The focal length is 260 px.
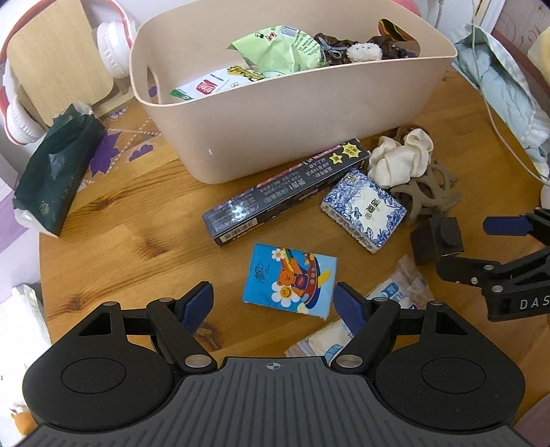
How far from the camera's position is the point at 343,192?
215mm

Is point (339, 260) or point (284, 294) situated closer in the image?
point (284, 294)

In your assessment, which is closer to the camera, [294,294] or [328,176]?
[294,294]

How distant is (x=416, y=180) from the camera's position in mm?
210

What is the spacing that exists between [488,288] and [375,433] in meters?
0.135

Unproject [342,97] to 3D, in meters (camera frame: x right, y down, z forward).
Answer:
(0.049, -0.097, 0.169)

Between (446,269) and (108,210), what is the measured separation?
1.067 ft

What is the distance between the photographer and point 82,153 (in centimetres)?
24.3

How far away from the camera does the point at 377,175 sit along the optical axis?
0.697 ft

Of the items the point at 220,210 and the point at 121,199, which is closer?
the point at 220,210

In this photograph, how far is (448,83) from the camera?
316 millimetres

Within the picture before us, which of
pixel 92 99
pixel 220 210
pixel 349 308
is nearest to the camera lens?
pixel 349 308

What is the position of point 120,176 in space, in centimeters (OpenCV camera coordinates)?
(-17.8, -6.0, 25.3)

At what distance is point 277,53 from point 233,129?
12.2 centimetres

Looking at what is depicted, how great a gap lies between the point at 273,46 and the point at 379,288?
246 millimetres

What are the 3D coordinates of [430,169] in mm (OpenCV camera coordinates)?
(151, -58, 214)

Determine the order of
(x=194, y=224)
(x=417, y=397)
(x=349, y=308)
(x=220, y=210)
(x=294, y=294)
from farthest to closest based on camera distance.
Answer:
(x=194, y=224), (x=220, y=210), (x=294, y=294), (x=349, y=308), (x=417, y=397)

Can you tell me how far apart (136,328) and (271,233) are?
15.4 centimetres

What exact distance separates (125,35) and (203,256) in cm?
28.7

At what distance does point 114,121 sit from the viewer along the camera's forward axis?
0.940 ft

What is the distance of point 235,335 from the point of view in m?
0.197

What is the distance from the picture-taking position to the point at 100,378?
46mm

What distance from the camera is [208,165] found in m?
0.198
